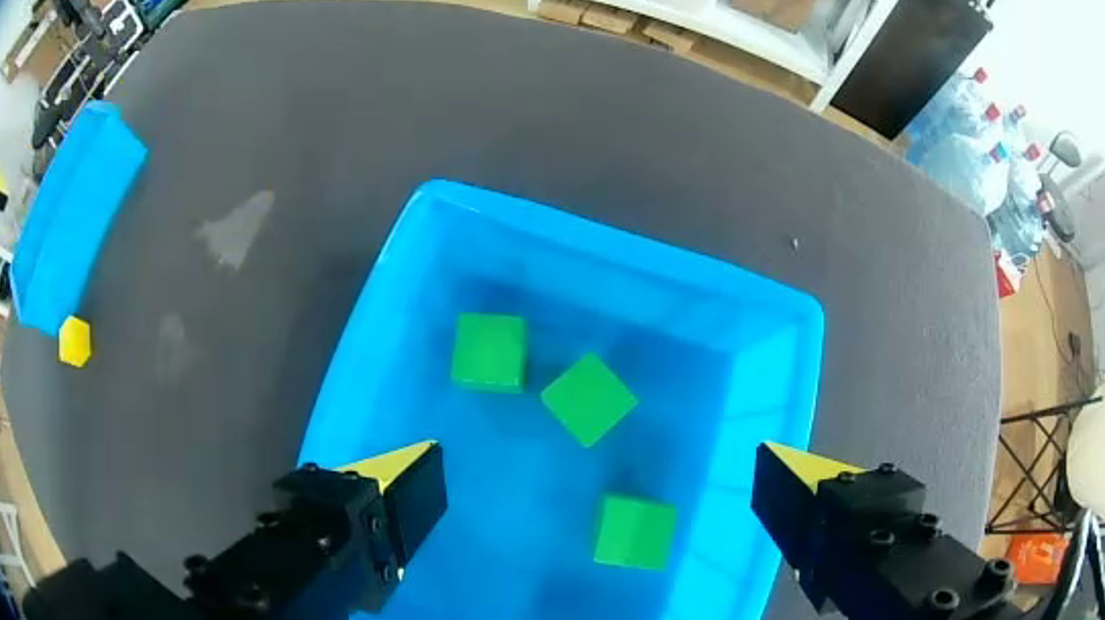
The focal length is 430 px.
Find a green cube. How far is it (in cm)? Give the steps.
Position in the image: (590, 398)
Edges: (561, 423), (615, 376)
Size in pixels = √((615 − 561)² + (423 − 376)²) = 72 px
Physical size ≈ 2.9 cm
Depth = focal length × physical size ÷ size in pixels = 430 × 2.9 ÷ 72 = 17.3 cm
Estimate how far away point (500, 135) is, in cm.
25.0
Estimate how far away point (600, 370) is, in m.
0.173
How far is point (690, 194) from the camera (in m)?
0.249
